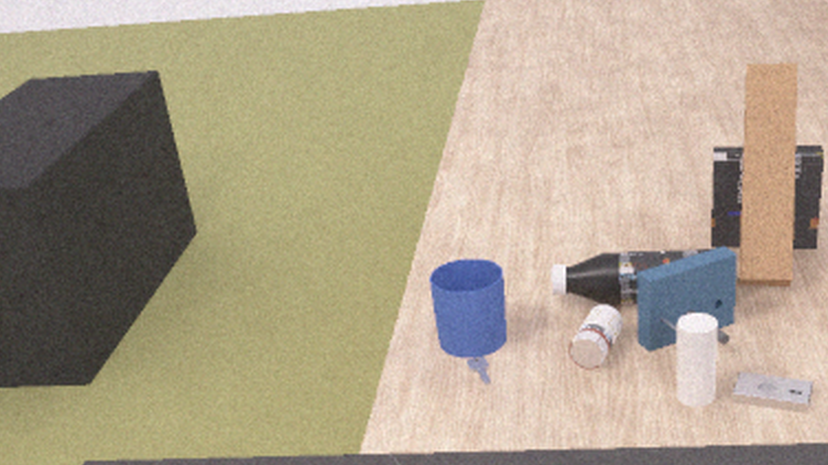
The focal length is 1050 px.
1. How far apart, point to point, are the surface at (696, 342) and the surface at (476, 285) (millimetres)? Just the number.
246
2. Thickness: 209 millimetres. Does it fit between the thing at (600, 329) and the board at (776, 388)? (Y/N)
N.
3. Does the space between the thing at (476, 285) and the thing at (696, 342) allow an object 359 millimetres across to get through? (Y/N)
N.
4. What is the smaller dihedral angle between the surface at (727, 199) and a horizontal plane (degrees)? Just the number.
90
